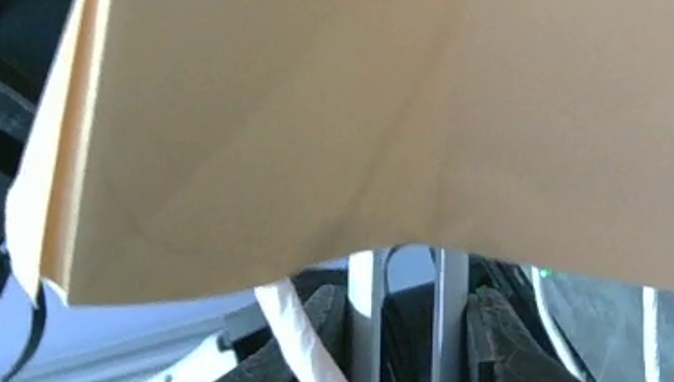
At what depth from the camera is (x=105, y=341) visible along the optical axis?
77.5cm

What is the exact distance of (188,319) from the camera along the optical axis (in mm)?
794

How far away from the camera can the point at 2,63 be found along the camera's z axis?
216mm

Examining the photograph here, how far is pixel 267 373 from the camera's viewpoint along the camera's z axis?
103 millimetres
